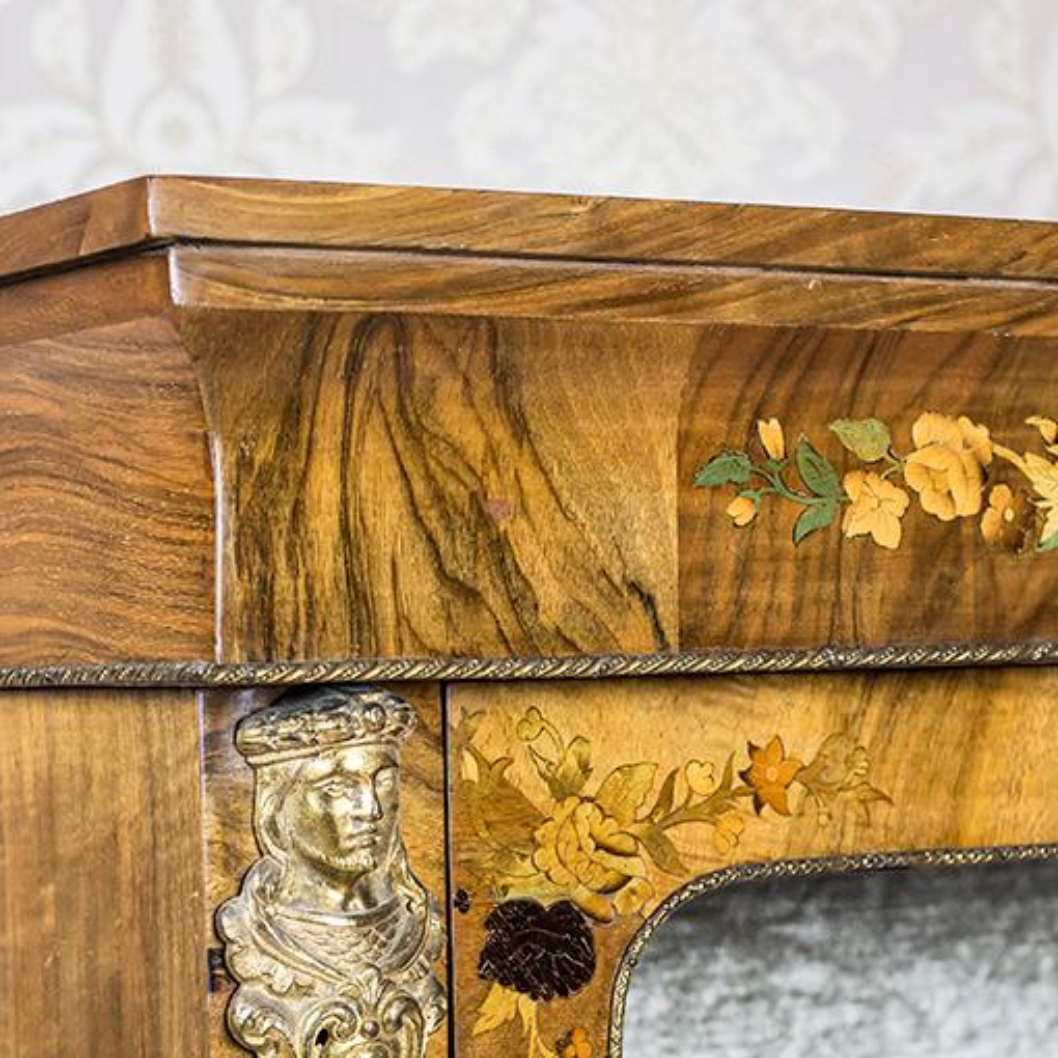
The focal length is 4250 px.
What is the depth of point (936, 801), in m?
1.07
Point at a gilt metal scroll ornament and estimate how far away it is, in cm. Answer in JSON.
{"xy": [337, 1056], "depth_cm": 99.1}
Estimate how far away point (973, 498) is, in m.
1.07
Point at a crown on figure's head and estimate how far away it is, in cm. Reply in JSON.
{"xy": [324, 725], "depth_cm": 98.4}
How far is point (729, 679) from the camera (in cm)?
103.9
